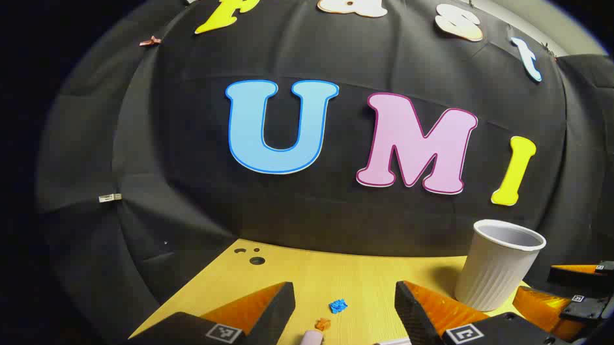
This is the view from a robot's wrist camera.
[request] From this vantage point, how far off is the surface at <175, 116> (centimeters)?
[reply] Approximately 60.0 centimeters.
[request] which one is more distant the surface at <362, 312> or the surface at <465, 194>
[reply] The surface at <465, 194>.
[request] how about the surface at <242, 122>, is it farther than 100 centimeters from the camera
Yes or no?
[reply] No.
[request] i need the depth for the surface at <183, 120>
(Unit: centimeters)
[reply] Approximately 59.9 centimeters.
